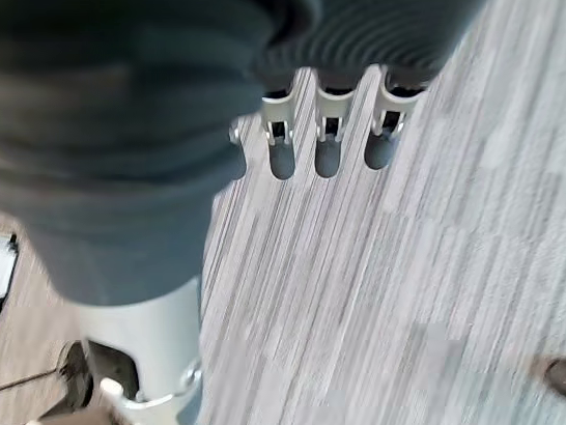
the depth at the surface at (305,195) (centimetres)? No need to be exact. Digits only.
88
the depth at the surface at (503,383) (centimetres)? No need to be exact. Digits only.
53
the depth at the surface at (369,373) (centimetres)? No need to be exact. Digits only.
66
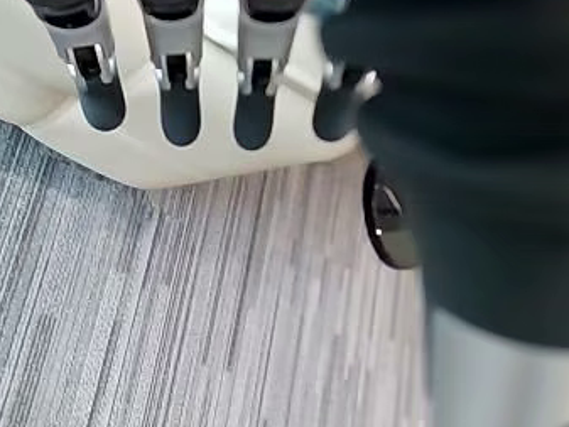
the depth at the surface at (41,232) (centimetres)? No need to be exact. Digits only.
71
the depth at the surface at (59,5) (centimetres)? No need to be exact. Digits only.
11
the depth at the surface at (309,382) (centimetres)? No need to be exact. Digits only.
109
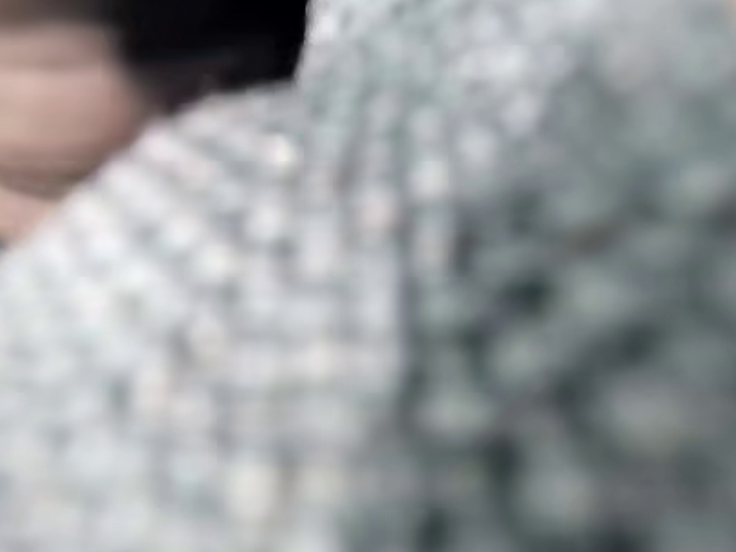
the depth at the surface at (295,290) (centimetres)? No need to be exact. Digits only.
2
the depth at the surface at (650,125) (centimetres)? No need to be exact. Digits only.
3
the depth at the surface at (116,67) (centimetres)? No need to be exact. Digits only.
4
